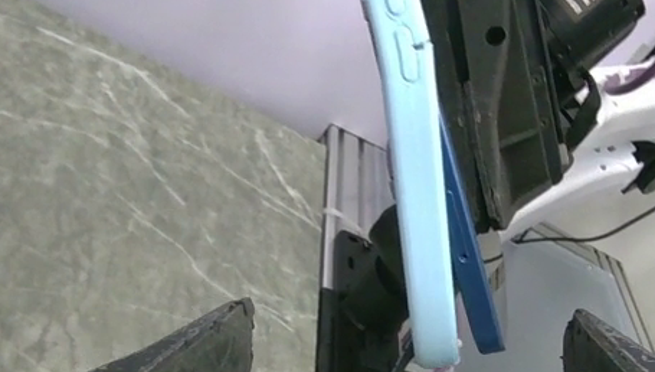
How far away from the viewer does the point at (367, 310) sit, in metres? 0.560 m
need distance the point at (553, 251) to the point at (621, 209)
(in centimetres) 23.8 cm
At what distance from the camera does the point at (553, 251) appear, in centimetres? 90.8 cm
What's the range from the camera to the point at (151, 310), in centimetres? 49.5 cm
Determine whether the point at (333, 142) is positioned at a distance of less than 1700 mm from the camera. yes
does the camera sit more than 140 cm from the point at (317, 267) no
